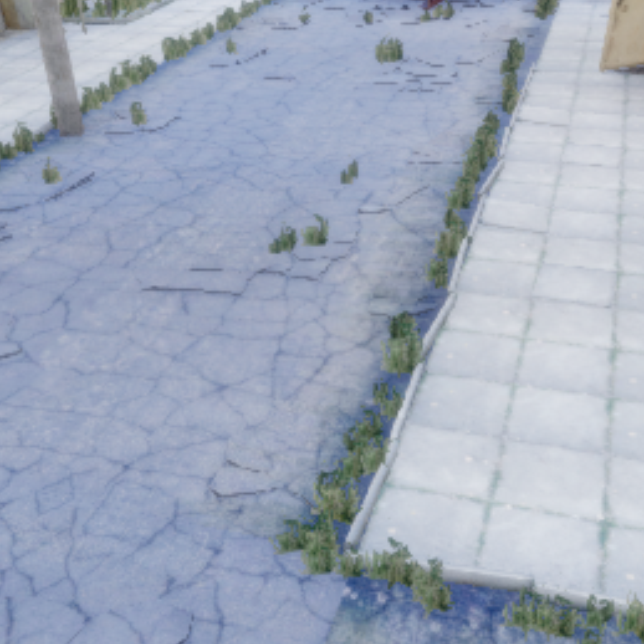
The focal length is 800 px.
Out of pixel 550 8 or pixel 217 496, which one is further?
pixel 550 8

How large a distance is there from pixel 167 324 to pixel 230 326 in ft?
2.61

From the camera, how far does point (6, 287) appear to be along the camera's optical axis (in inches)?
437

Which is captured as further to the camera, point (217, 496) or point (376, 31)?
point (376, 31)

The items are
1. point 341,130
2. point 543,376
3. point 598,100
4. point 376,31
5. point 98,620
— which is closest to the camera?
point 98,620

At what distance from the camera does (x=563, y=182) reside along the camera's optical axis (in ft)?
45.6

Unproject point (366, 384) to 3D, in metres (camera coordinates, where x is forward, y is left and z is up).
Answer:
(8.86, -0.49, -0.74)

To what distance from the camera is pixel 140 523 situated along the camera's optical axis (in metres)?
6.96

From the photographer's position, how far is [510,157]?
15.0m

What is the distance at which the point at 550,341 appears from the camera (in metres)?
9.57

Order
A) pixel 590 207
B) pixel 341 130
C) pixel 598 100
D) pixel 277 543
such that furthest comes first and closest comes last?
pixel 598 100 → pixel 341 130 → pixel 590 207 → pixel 277 543

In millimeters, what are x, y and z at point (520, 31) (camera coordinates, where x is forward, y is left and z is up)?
(23198, -5211, 7327)

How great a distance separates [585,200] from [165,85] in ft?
34.9

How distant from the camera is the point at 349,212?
13.1 meters

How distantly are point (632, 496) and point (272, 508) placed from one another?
3.31m

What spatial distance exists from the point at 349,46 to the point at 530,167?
9.50 m

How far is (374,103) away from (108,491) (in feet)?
41.5

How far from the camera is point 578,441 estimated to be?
7903 millimetres

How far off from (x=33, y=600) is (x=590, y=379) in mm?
6176

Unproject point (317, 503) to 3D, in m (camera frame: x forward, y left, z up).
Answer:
(6.97, 0.05, -1.65)

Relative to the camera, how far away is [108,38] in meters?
24.1

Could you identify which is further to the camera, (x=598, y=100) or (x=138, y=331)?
(x=598, y=100)

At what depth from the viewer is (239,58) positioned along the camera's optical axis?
21695 millimetres
